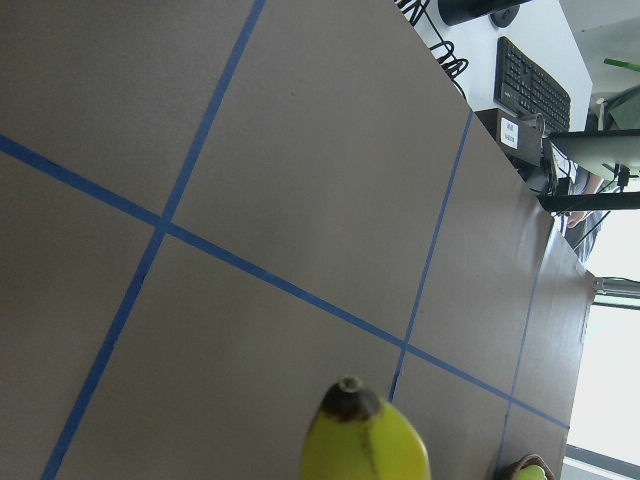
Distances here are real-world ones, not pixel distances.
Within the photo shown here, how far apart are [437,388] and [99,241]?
548 mm

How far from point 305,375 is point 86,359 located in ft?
0.777

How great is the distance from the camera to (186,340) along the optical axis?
41.2 centimetres

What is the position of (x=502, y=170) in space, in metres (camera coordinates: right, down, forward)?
(0.330, -0.130, 0.841)

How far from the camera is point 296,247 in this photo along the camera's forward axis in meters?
0.499

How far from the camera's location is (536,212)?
0.956 metres

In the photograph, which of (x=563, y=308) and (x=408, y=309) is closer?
(x=408, y=309)

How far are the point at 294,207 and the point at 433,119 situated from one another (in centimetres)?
29.8

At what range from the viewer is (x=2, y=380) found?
315 mm

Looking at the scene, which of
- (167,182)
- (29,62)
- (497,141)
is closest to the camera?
(29,62)

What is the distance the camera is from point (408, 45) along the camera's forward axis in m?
0.627

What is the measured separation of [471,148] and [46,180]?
2.050 ft

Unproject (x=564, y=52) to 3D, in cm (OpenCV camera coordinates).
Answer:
(69.7, -54.1, 131.9)

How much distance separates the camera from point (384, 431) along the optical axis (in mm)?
122

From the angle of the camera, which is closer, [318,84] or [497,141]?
[318,84]

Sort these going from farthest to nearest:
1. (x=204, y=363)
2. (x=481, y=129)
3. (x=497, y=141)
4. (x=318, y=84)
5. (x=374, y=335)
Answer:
(x=497, y=141), (x=481, y=129), (x=374, y=335), (x=318, y=84), (x=204, y=363)

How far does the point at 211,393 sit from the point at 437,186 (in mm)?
439

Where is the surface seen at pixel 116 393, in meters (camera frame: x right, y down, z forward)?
(-0.162, 0.121, 0.370)

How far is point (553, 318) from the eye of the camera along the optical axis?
1.049 metres

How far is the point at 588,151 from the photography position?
93.6cm

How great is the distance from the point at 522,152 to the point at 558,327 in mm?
418

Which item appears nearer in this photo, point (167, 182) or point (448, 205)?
point (167, 182)

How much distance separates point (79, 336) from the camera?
34.9 cm
